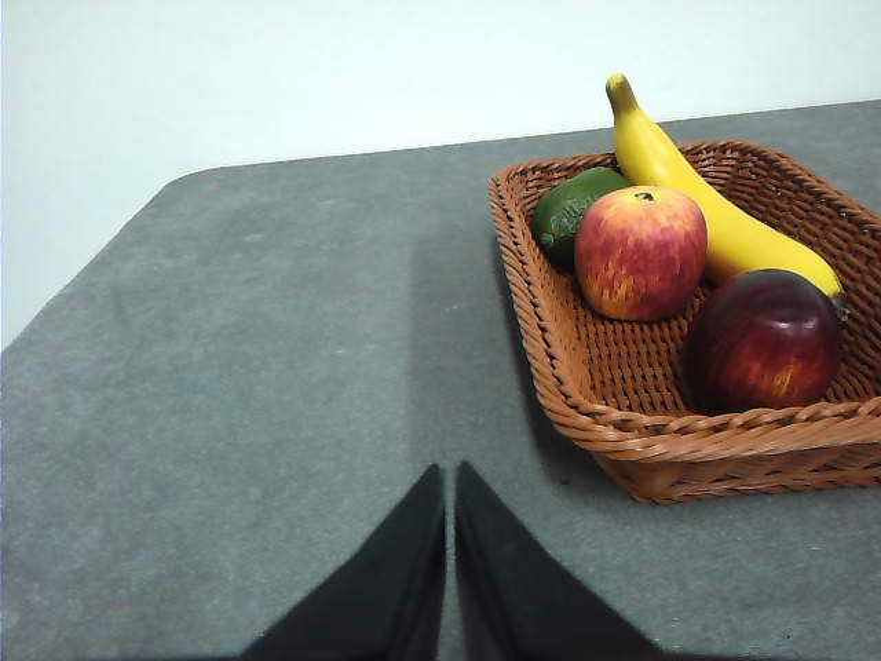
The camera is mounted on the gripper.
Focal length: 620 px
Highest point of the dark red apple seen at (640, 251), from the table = 3.1 inches
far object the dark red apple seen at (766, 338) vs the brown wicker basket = The brown wicker basket
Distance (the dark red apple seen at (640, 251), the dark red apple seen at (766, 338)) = 3.5 inches
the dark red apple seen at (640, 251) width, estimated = 2.6 inches
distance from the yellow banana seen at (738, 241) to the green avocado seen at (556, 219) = 4.1 inches
